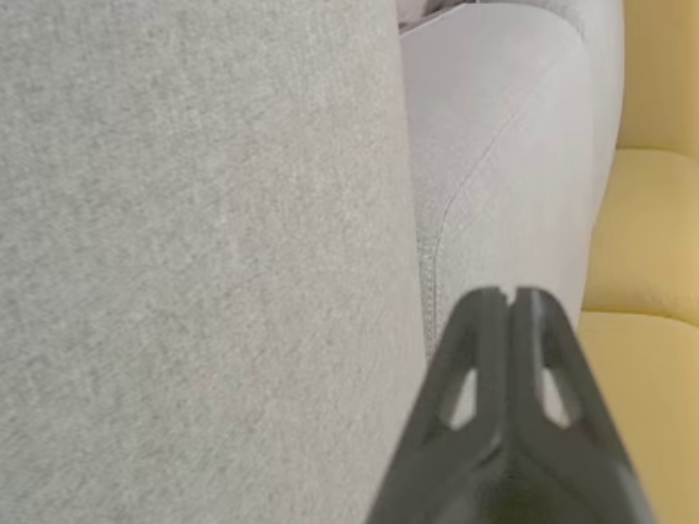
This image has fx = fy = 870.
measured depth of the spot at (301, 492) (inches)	10.8
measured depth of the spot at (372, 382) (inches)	13.5
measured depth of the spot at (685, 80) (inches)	102.1
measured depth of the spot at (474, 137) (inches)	31.1
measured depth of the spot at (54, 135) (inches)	6.7
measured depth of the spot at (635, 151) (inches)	105.1
